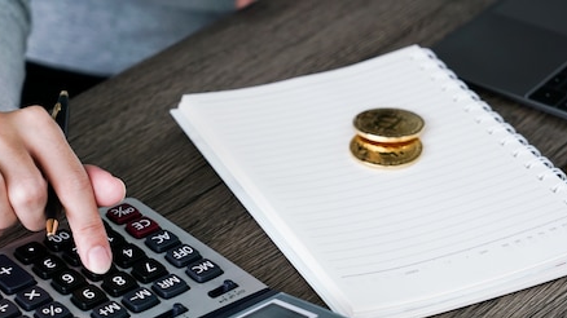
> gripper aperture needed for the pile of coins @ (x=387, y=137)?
Around 40 millimeters.
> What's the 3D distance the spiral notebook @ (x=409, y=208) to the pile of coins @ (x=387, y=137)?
Around 55 millimeters.
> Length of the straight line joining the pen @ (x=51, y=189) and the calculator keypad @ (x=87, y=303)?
Around 76 millimeters.
